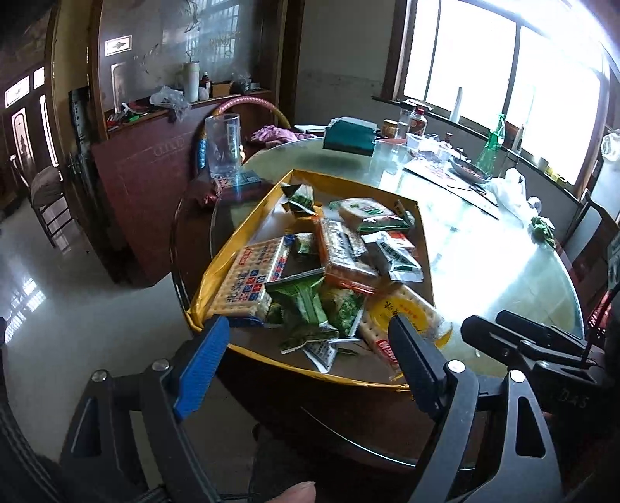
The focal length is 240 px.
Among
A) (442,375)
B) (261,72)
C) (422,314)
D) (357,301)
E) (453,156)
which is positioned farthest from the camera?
(261,72)

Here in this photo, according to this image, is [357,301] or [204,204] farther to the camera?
[204,204]

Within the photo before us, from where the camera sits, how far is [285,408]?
194mm

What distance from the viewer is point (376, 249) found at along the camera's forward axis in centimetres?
24.9

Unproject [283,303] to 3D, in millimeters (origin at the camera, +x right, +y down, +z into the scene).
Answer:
(-20, 39, 191)

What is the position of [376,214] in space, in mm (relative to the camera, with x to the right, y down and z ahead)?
(94, -56, 311)

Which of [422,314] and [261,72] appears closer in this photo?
[422,314]

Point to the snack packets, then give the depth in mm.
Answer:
(337, 267), 224 mm

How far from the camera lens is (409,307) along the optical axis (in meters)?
0.21

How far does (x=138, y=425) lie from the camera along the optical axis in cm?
56.1

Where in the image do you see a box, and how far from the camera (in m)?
(348,135), 0.567 m

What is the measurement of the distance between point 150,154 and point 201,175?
2.283 feet

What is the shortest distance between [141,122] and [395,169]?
43.60 inches

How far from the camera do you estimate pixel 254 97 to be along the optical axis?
1258 mm

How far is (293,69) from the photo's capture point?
4.690ft

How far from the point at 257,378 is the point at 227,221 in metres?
0.25

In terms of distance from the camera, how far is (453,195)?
1.722ft

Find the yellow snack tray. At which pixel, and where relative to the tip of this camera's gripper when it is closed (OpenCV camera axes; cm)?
(247, 228), offset (-7.5, -6.8, 16.0)

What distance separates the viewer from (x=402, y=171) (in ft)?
1.89

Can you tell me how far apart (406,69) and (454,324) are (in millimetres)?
1852
